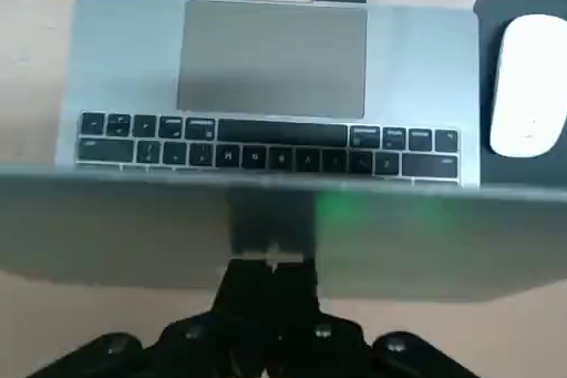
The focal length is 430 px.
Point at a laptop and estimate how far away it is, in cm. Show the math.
Location: (329, 90)
Edges: (67, 79), (477, 97)
Span in the image = √((477 - 67)² + (97 - 79)²) = 410 px
Actual span ≈ 30.0 cm
Depth = focal length · actual span / span in the image = 430 · 30.0 / 410 = 31.5 cm
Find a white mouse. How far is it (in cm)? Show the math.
Location: (535, 84)
Edges: (526, 156), (544, 14)
Span in the image = √((544 - 526)² + (156 - 14)²) = 143 px
Actual span ≈ 11.1 cm
Depth = focal length · actual span / span in the image = 430 · 11.1 / 143 = 33.4 cm
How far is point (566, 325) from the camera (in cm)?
39.9
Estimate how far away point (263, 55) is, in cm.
31.2
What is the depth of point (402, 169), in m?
0.303
